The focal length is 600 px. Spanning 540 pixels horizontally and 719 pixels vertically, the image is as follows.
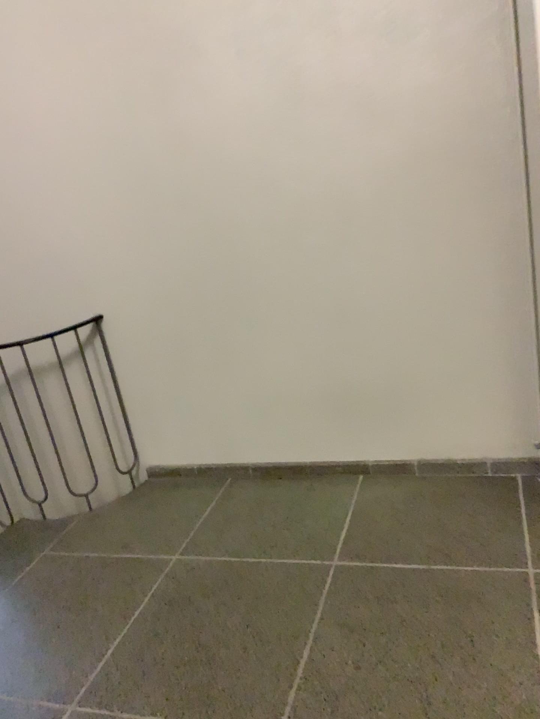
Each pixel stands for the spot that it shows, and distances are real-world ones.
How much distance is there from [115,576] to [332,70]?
2.16m

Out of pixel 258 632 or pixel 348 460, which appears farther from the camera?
pixel 348 460

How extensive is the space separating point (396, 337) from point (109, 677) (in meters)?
1.65

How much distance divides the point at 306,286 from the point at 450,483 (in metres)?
1.04

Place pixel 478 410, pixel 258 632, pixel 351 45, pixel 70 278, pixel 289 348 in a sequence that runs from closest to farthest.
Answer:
pixel 258 632, pixel 351 45, pixel 478 410, pixel 289 348, pixel 70 278

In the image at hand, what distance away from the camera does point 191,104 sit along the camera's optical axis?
8.22 feet

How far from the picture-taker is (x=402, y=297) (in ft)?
8.20

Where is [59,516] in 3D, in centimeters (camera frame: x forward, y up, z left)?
(324, -89, 113)

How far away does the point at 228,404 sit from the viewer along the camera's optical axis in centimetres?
295

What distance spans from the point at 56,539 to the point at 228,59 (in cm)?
224

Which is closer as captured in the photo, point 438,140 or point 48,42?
point 438,140

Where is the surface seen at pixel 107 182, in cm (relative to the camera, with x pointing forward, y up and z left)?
(275, 77, 74)

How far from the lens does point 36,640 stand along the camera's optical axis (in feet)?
7.05

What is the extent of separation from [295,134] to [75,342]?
4.95ft

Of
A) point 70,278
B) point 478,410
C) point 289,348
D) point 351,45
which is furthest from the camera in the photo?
point 70,278

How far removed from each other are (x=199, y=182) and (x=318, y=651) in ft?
6.15

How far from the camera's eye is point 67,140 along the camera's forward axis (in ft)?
9.00

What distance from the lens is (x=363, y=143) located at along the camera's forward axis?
2.34 meters

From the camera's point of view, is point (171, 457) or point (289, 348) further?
point (171, 457)

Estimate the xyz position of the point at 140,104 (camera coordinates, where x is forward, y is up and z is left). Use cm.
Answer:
(257, 106, 55)

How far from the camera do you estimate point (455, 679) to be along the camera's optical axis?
65.6 inches

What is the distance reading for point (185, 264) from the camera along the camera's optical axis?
2.77 m

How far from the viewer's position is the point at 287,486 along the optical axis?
2.84 m
